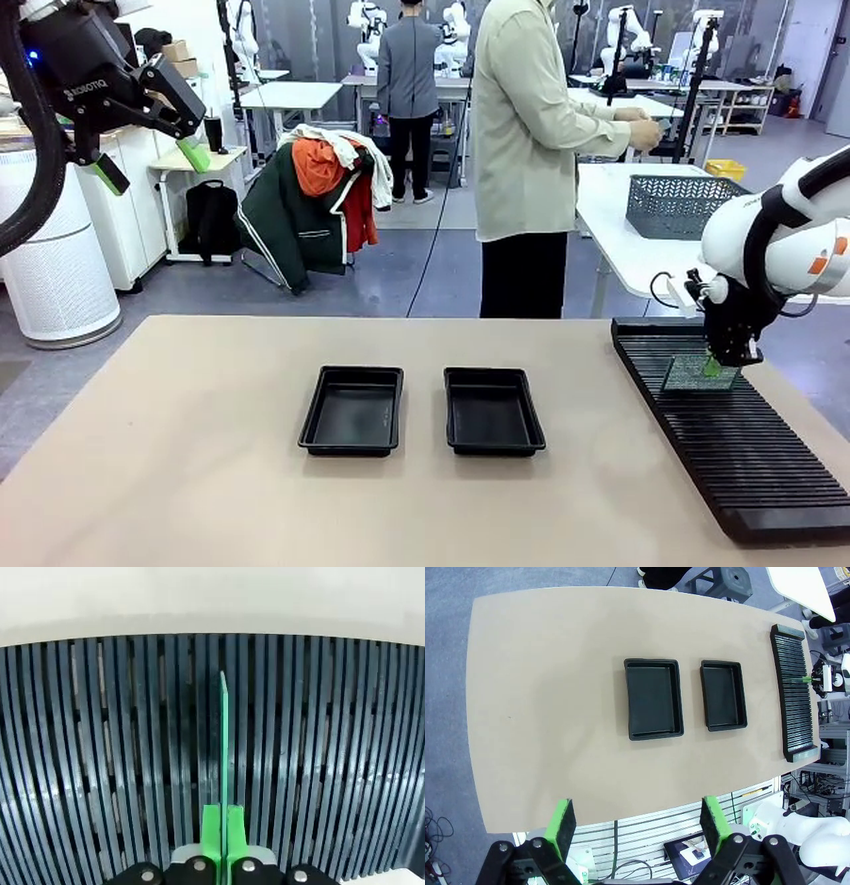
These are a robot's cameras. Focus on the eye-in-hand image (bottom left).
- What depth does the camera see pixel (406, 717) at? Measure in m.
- Looking through the camera, pixel (406, 717) is about 0.20 meters away.
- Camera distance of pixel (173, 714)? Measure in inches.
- Along the camera's viewing axis, pixel (173, 714) is 7 inches out.
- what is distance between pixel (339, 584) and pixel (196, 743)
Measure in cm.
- Pixel (196, 743) lies at a distance from pixel (339, 584) of about 13 centimeters.
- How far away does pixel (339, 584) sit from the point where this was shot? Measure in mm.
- In camera coordinates, pixel (339, 584) has a depth of 191 millimeters.
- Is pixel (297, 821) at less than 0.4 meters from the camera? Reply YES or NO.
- YES
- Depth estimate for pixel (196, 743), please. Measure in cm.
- Pixel (196, 743) sits 19 centimeters from the camera.
